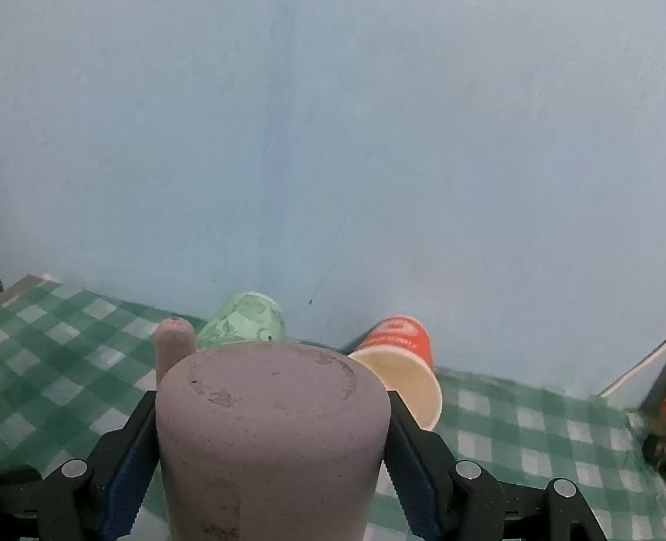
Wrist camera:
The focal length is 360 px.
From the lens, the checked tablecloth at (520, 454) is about 265 millimeters away.
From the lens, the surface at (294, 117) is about 286 millimeters away.
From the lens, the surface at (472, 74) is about 249 millimeters away.
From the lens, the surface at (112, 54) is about 272 millimeters away.
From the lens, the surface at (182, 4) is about 249 millimeters away.
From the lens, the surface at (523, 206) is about 284 millimeters away.
